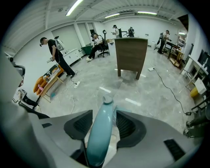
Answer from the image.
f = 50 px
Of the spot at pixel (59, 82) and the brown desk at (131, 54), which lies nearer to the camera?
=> The brown desk at (131, 54).
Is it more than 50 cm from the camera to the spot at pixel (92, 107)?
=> Yes.
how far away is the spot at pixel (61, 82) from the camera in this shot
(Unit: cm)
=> 164.4 cm.
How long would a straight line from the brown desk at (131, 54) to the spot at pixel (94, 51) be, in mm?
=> 1938 mm.
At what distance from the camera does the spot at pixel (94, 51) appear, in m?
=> 1.975 m.
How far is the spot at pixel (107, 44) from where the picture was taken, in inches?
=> 70.1 in.
